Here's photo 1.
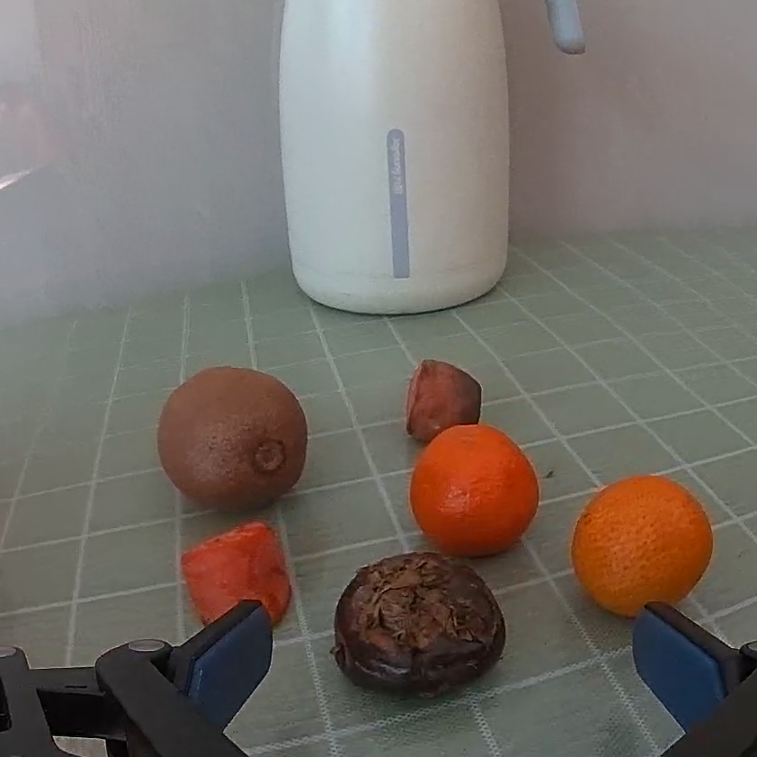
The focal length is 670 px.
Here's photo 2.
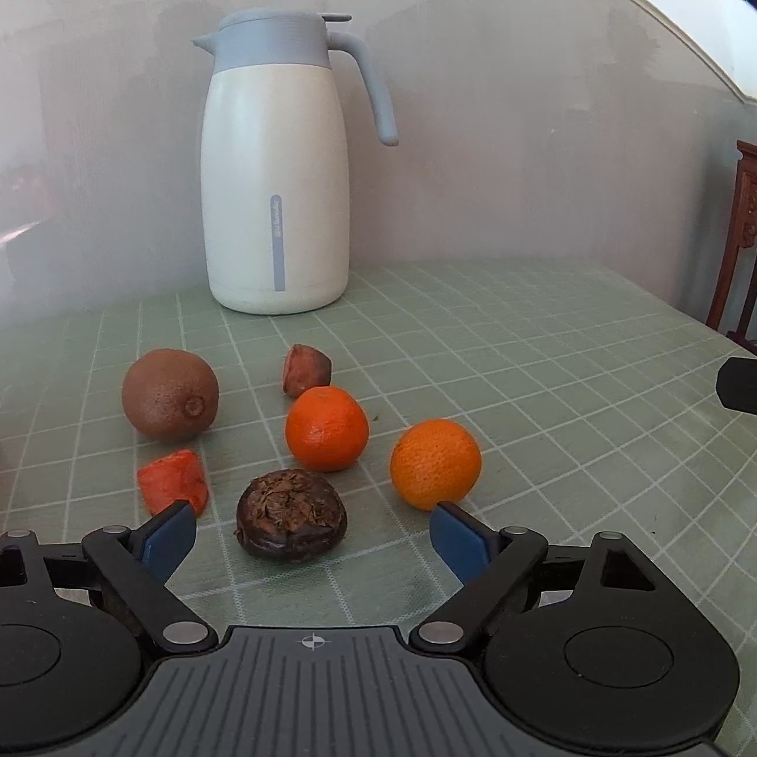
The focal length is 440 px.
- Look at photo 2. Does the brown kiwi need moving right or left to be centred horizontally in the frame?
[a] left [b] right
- [b]
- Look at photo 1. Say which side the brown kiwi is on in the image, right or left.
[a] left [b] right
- [a]
